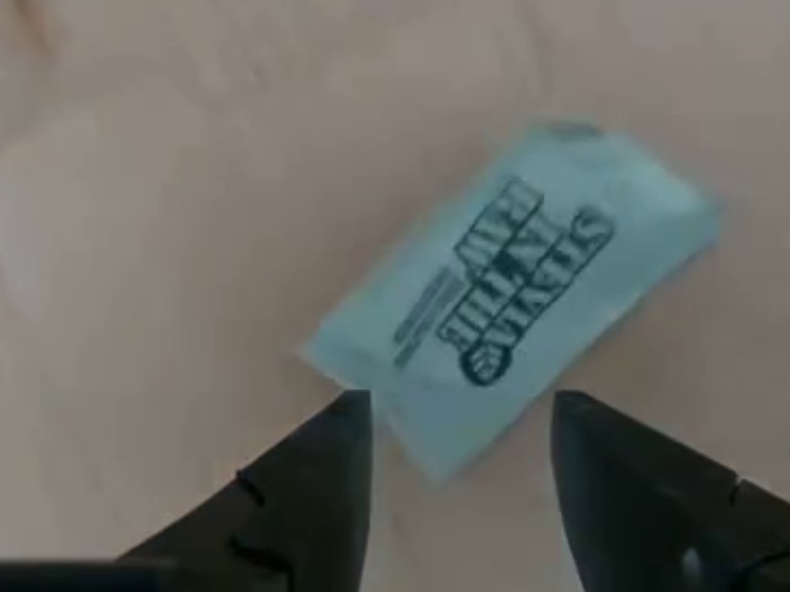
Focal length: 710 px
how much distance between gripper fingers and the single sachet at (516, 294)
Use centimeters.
2.3 centimeters

